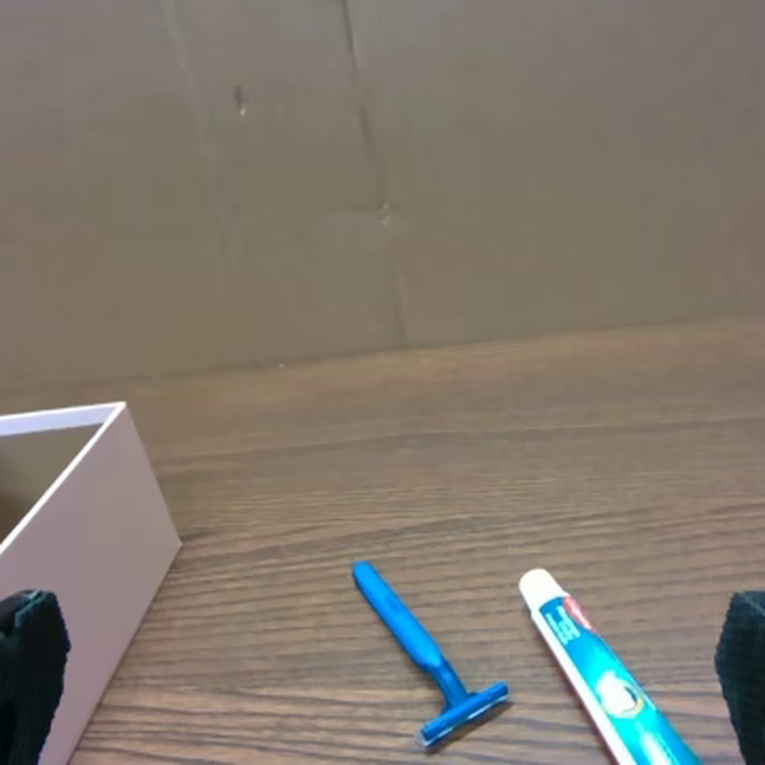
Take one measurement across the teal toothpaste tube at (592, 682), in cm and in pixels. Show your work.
Real size ~ 2.1 cm
Opposite edges: (578, 694), (620, 661)
Size in the image = sqrt((620 - 578)**2 + (694 - 661)**2) = 53 px
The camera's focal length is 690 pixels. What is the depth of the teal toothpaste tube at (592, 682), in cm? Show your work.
Depth = focal length * real size / size in the image = 690 * 2.1 / 53 = 27.3 cm
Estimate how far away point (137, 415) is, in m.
0.62
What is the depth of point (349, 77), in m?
0.54
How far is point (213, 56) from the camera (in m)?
0.55
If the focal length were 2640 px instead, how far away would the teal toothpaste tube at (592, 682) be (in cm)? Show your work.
Depth = focal length * real size / size in the image = 2640 * 2.1 / 53 = 104.6 cm
